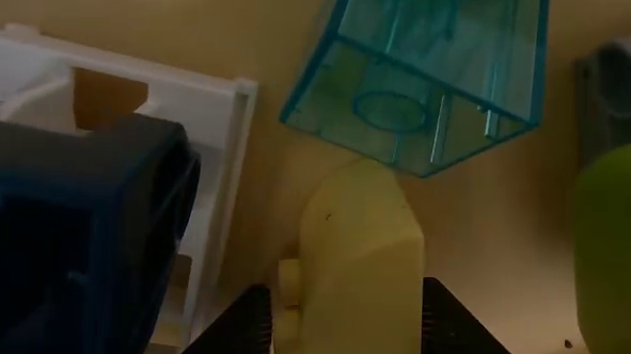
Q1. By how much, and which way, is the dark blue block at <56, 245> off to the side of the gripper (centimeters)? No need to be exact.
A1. I'd say 3 centimeters left.

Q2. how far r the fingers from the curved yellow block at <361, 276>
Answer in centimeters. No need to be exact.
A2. Estimated at 3 centimeters.

